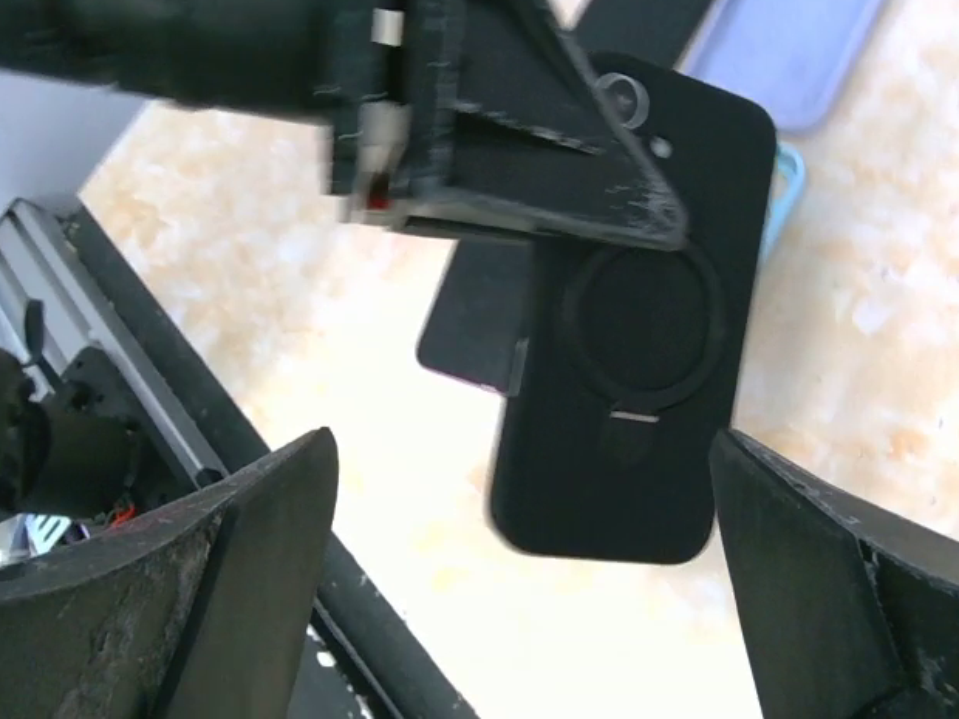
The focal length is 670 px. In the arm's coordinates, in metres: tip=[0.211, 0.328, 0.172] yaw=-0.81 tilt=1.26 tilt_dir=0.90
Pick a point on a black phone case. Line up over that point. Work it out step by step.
Black phone case: at (617, 410)
Where the gripper would land: (594, 480)
Error right in the image ≈ 0.008 m
Error up in the image ≈ 0.019 m
Image right, in the arm's axes = (cos(yaw), sin(yaw)) = (cos(-0.81), sin(-0.81)) = (0.689, -0.724)
Image up, in the arm's axes = (-sin(yaw), cos(yaw)) = (0.724, 0.689)
Move = error right · image right + error up · image up = 0.008 · (0.689, -0.724) + 0.019 · (0.724, 0.689) = (0.019, 0.007) m
Target = tip + move = (0.211, 0.328) + (0.019, 0.007) = (0.230, 0.335) m
Distance to move = √(0.019² + 0.007²) = 0.02025 m
Lined up to begin with (within 0.02 m)? 0.02025 ≥ 0.02, so no
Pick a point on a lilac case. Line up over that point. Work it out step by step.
Lilac case: at (786, 27)
Where the gripper would land: (594, 480)
Error right in the image ≈ 0.076 m
Error up in the image ≈ 0.237 m
Image right, in the arm's axes = (cos(yaw), sin(yaw)) = (cos(-0.81), sin(-0.81)) = (0.689, -0.724)
Image up, in the arm's axes = (-sin(yaw), cos(yaw)) = (0.724, 0.689)
Move = error right · image right + error up · image up = 0.076 · (0.689, -0.724) + 0.237 · (0.724, 0.689) = (0.224, 0.108) m
Target = tip + move = (0.211, 0.328) + (0.224, 0.108) = (0.435, 0.436) m
Distance to move = √(0.224² + 0.108²) = 0.249 m
Lined up to begin with (within 0.02 m)? 0.249 ≥ 0.02, so no
